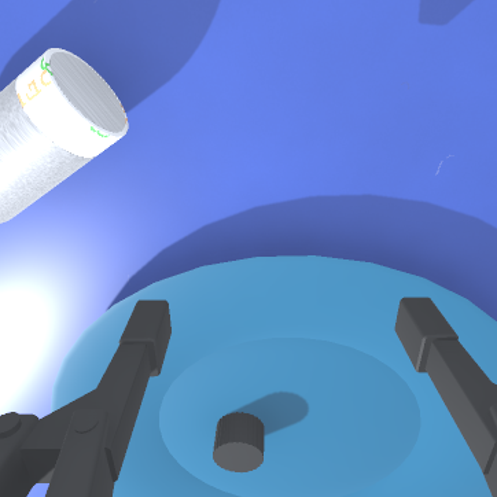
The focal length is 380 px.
Lining the jaws up with the cap @ <239, 442> requires a translation of 1.7 centimetres left and 11.7 centimetres down.
Depth aside, aligning with the battery @ <26, 139> needs a move of 7.8 centimetres left and 4.8 centimetres up.
Centering the tool tip on the plate @ <313, 402> calls for a sideways translation of 2.4 centimetres right.
With respect to the gripper tips, the lateral displacement of point <297, 250> is 1.1 centimetres right.
By my estimate, the battery @ <26, 139> is 11.6 centimetres from the camera.
